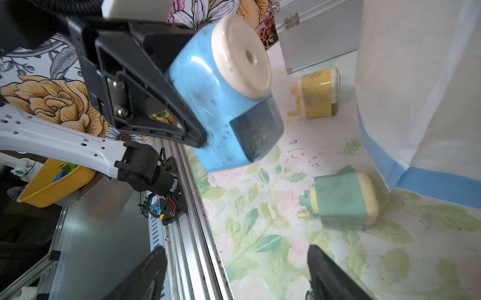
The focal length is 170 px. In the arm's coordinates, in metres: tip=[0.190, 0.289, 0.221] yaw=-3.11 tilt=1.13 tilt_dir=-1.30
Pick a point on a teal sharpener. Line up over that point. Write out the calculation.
Teal sharpener: pixel (344, 200)
Going straight down, the gripper lands at: (300, 272)
Error right in the picture ≈ 0.076 m
Error up in the picture ≈ 0.065 m
Picture right, in the arm's axes = (cos(yaw), sin(yaw)) = (cos(-3.11), sin(-3.11)) = (-1.000, -0.032)
Picture up, in the arm's axes = (-sin(yaw), cos(yaw)) = (0.032, -1.000)
Move = error right · picture right + error up · picture up = 0.076 · (-1.000, -0.032) + 0.065 · (0.032, -1.000) = (-0.074, -0.067) m
Target = tip + move = (0.190, 0.289) + (-0.074, -0.067) = (0.116, 0.222) m
Length of the move = √((-0.074)² + (-0.067)²) = 0.100 m
Lined up before the move (within 0.02 m)? 0.100 ≥ 0.02, so no
